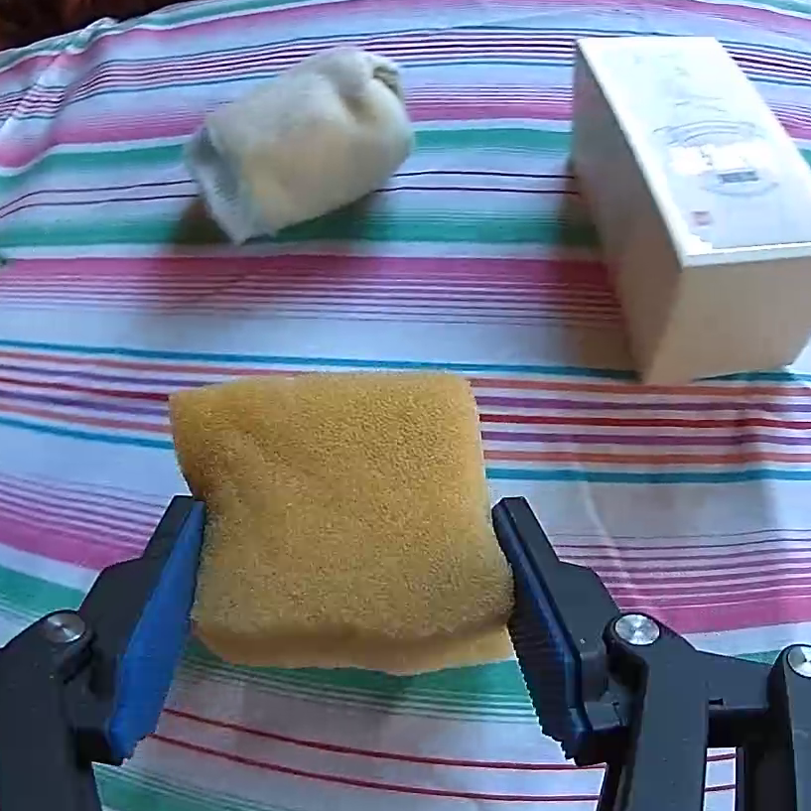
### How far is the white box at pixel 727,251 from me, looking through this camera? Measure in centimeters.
Around 11.2 centimeters.

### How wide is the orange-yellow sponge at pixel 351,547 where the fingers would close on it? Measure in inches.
Around 2.0 inches.

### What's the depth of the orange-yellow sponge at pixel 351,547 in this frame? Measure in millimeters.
Around 101 millimeters.

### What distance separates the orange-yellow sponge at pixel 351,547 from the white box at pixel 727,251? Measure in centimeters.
Around 9.9 centimeters.

